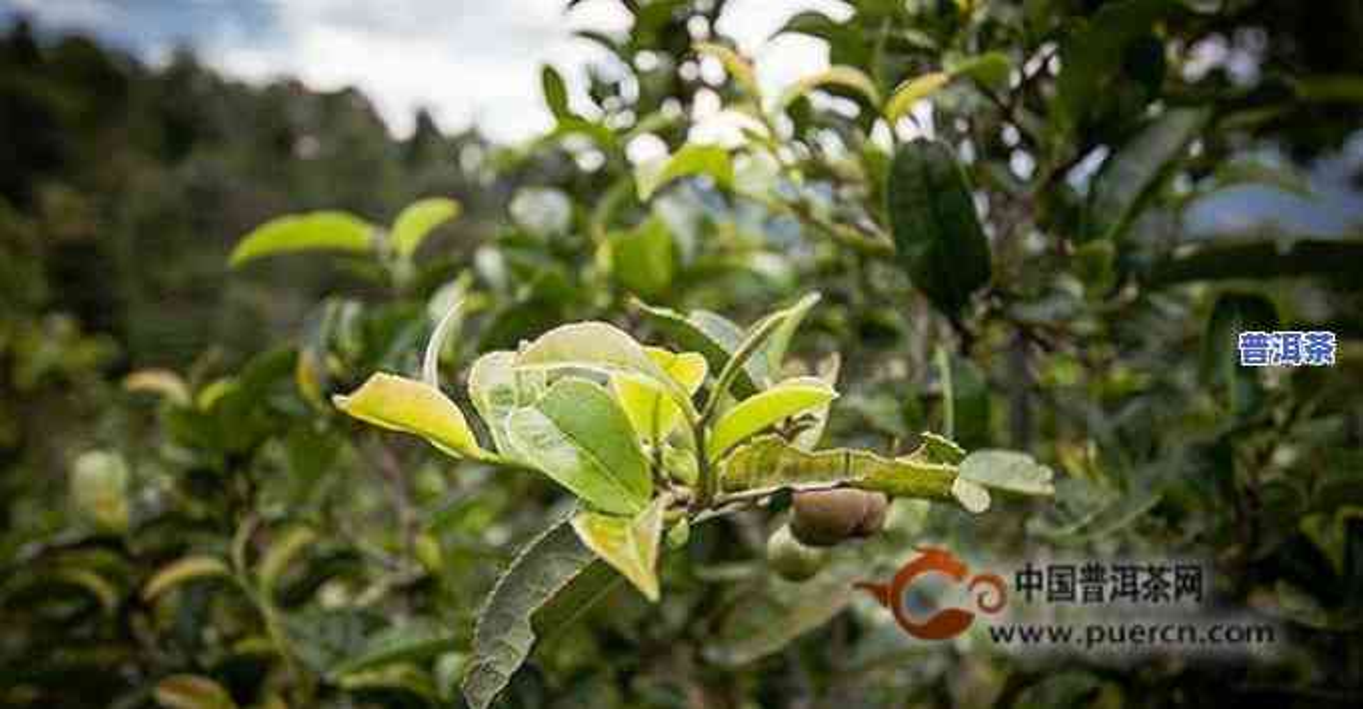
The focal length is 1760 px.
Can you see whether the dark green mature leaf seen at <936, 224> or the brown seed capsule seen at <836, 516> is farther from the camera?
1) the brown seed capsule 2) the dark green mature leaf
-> 2
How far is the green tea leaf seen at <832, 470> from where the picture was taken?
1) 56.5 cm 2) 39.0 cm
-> 2
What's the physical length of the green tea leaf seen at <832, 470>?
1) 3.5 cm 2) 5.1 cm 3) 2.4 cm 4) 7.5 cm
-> 2
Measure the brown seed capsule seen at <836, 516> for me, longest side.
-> 2.3 cm
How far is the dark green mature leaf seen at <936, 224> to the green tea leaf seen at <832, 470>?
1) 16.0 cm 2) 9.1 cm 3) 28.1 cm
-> 1
